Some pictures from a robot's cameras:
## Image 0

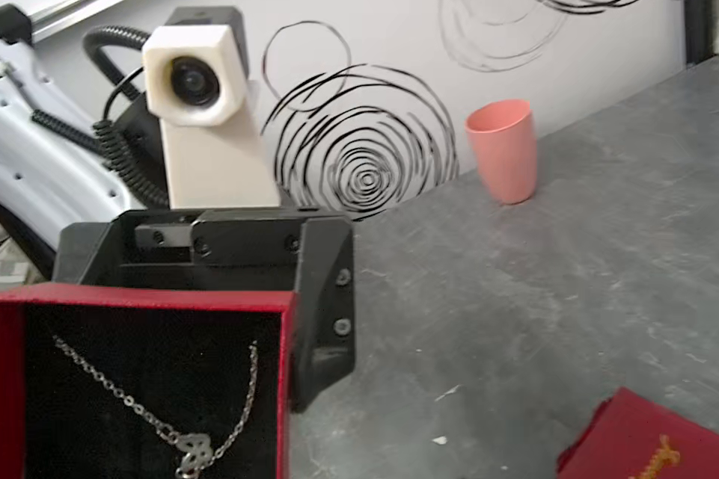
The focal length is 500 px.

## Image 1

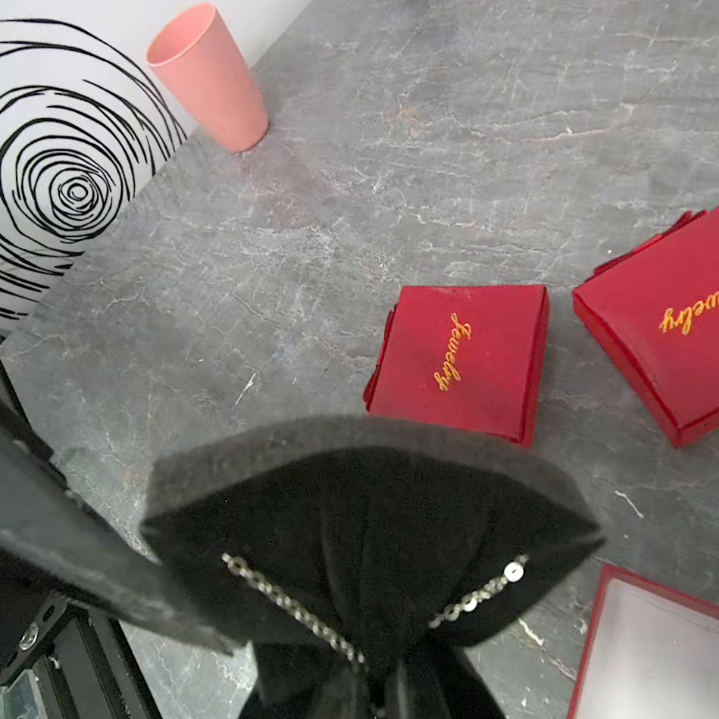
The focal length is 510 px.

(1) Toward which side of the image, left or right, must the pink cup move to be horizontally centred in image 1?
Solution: right
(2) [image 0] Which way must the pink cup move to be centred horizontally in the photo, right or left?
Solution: left
